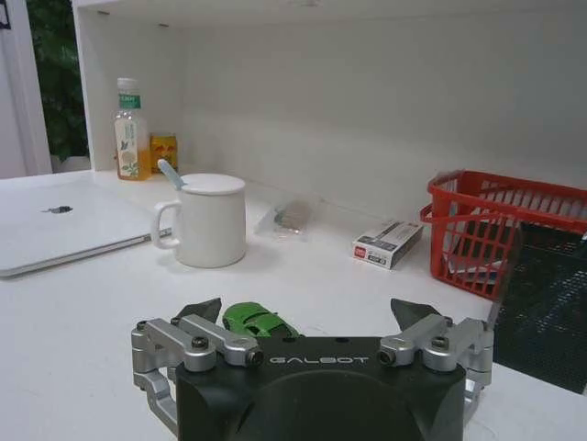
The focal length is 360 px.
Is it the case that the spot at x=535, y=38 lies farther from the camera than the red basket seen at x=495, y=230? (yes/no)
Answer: Yes
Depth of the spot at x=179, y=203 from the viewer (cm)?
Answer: 41.0 centimeters
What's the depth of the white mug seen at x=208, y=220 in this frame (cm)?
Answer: 41.0 centimeters
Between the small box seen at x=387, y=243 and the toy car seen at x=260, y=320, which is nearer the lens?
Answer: The toy car
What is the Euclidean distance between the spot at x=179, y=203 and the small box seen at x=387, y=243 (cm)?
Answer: 27.4 centimeters
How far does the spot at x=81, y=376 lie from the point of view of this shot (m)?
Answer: 0.263 meters
